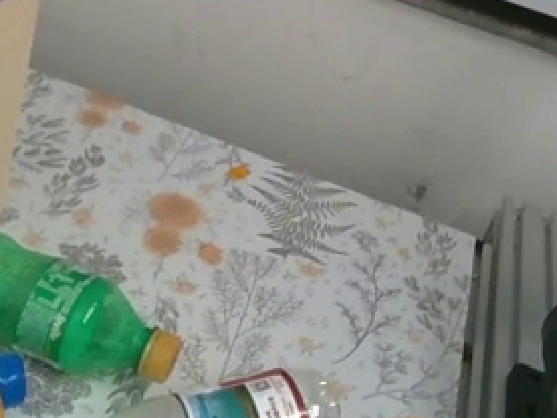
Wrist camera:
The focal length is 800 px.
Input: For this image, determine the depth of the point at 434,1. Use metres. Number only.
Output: 0.766
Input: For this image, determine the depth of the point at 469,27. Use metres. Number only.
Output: 0.774
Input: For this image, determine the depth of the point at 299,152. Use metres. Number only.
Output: 0.912
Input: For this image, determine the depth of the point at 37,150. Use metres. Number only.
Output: 0.683
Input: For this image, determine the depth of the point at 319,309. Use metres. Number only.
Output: 0.619
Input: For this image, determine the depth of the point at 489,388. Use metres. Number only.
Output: 0.596
